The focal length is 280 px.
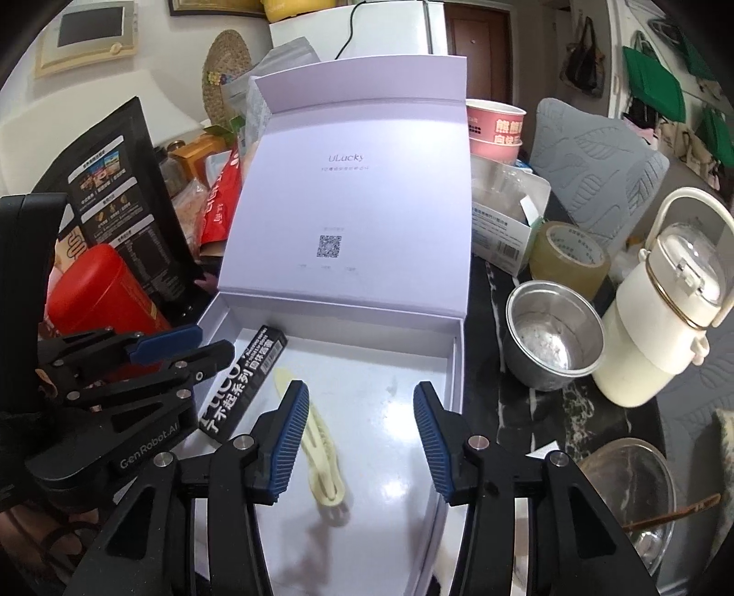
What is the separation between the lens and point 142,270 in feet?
0.81

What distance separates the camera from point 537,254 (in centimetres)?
27.2

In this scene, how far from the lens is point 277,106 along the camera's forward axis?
25.3 cm

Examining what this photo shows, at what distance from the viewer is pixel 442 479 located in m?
0.07

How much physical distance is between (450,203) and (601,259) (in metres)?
0.21

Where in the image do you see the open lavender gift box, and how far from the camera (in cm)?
[452, 367], 19.4 cm

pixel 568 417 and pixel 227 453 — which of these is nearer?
pixel 227 453

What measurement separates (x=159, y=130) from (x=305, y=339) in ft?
1.37

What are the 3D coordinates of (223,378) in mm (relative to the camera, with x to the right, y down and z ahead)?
(-131, 63, 241)

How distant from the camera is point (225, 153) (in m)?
0.38

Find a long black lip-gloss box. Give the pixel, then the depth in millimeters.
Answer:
(242, 380), 219 millimeters

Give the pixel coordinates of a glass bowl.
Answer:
(629,485)

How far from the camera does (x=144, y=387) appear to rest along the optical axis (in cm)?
9.2

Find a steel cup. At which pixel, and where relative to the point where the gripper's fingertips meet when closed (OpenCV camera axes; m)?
[553, 339], offset (0.179, -0.011, 0.090)

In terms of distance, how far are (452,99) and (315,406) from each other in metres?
0.32

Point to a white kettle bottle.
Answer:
(664,321)

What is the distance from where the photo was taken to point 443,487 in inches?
2.70

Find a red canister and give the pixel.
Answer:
(100, 293)

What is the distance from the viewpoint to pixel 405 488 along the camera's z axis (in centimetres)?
16.9

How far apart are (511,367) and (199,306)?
35.5 centimetres

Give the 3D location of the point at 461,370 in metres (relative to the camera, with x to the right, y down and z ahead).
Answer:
(0.064, 0.037, 0.169)

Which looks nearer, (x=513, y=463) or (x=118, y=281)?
(x=513, y=463)
